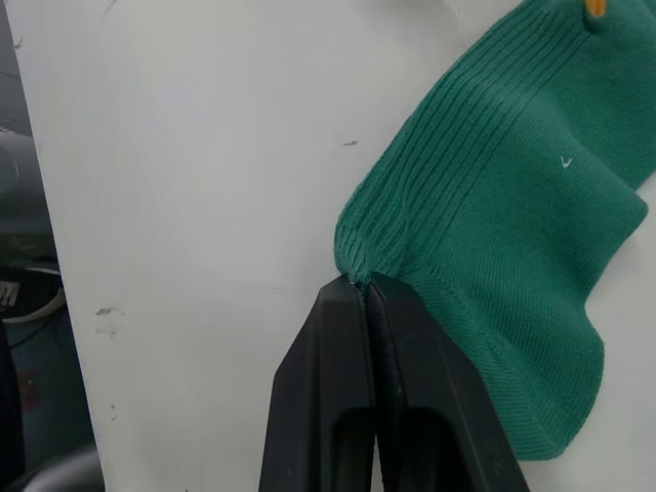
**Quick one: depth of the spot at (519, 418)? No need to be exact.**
9 centimeters

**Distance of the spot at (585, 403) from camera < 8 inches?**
yes

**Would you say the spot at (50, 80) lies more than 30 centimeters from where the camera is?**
no

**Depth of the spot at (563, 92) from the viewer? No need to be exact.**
12 centimeters

